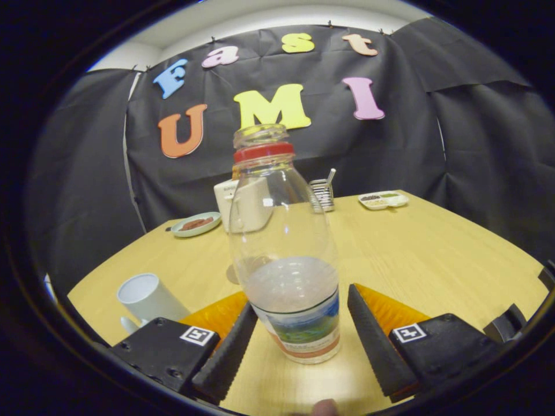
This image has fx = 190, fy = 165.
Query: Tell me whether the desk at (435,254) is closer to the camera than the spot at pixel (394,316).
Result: no
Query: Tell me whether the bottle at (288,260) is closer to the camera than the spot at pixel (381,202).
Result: yes
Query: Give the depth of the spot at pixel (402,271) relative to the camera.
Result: 23.9 centimetres
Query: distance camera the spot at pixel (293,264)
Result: 9.3 centimetres
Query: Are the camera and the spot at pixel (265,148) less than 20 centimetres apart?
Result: yes
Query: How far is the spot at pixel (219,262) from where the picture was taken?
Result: 38.4 centimetres
